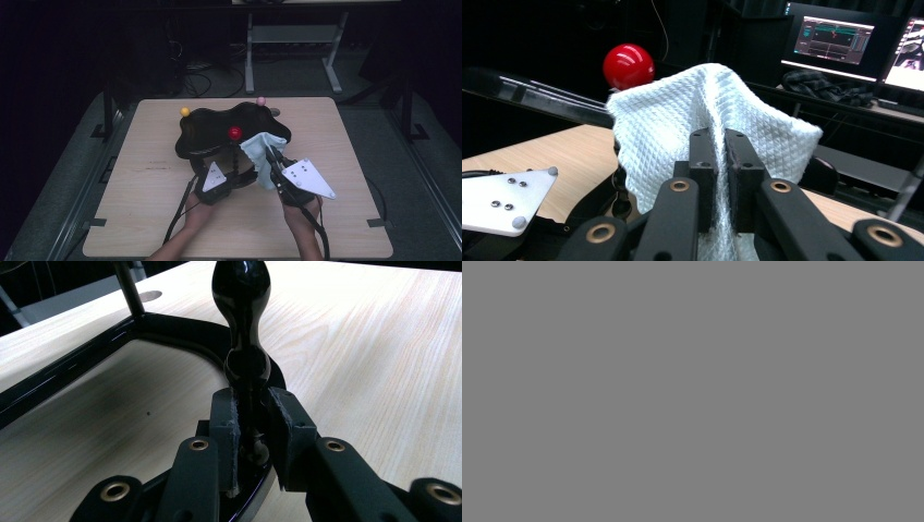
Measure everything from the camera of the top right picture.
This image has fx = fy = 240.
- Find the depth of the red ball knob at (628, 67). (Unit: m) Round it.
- About 0.14 m from the camera.
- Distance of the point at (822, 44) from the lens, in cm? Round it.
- Depth: 141 cm.
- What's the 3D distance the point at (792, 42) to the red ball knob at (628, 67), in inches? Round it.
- Close to 61 in.
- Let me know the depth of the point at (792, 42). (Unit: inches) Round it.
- Around 57 in.
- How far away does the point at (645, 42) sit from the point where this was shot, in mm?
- Depth: 1394 mm.
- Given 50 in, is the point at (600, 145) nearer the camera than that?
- yes
